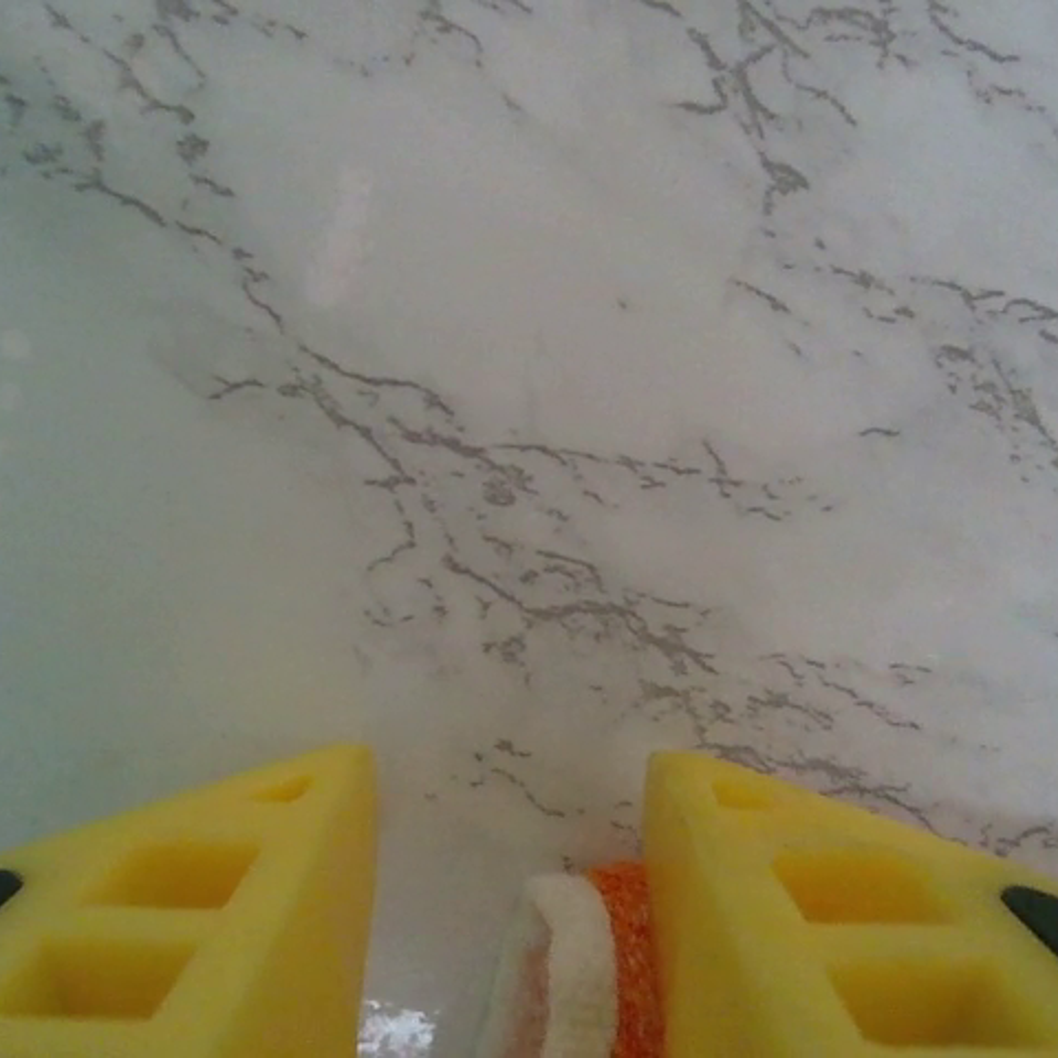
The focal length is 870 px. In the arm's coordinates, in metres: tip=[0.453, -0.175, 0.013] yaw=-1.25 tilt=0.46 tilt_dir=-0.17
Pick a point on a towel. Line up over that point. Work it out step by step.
Towel: at (576, 992)
Going straight down, the gripper lands at: (512, 789)
Gap right in the image ≈ 0.004 m
Gap up in the image ≈ -0.017 m
Image right, in the arm's axes = (cos(yaw), sin(yaw)) = (cos(-1.25), sin(-1.25)) = (0.315, -0.949)
Image up, in the arm's axes = (-sin(yaw), cos(yaw)) = (0.949, 0.315)
Move = gap right * image right + gap up * image up = 0.004 * (0.315, -0.949) + (-0.017) * (0.949, 0.315) = (-0.015, -0.009) m
Goal = tip + move = (0.453, -0.175) + (-0.015, -0.009) = (0.438, -0.184) m
Length of the move = sqrt((-0.015)^2 + (-0.009)^2) = 0.017 m
Already lined up (within 0.02 m)? 0.017 < 0.02, so yes
